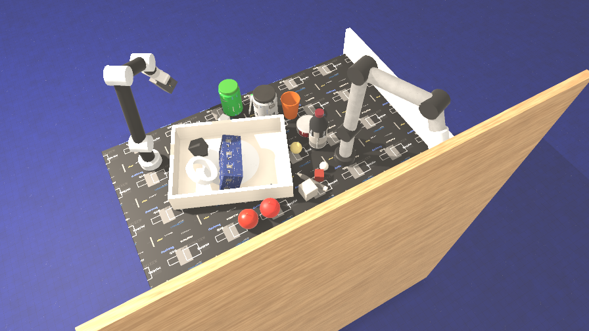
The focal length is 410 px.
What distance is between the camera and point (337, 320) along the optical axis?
1644mm

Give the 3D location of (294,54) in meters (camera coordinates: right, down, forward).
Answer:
(-0.002, -0.778, 2.878)

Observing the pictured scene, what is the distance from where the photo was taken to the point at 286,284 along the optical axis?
90.4 centimetres

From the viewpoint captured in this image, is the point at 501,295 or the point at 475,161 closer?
the point at 475,161

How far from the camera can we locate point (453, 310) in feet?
6.324

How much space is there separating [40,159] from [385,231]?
2248 millimetres

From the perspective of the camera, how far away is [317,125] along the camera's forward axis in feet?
4.498

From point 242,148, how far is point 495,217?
148.4 centimetres

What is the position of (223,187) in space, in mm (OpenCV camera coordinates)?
(-231, 72, 1337)

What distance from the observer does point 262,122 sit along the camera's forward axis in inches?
58.55

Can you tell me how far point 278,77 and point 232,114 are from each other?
1.272 metres

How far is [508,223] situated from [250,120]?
153.5 centimetres

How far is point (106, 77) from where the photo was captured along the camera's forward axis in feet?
3.829

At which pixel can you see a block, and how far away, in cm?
[307,189], 134.5 cm

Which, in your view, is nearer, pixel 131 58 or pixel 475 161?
pixel 475 161

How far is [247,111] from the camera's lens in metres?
1.588

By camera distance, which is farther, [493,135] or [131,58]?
[131,58]

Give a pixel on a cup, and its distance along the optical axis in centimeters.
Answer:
(290,100), 155.1 centimeters

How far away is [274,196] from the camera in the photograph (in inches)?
53.86

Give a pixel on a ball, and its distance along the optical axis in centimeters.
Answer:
[296, 148], 144.6 centimeters
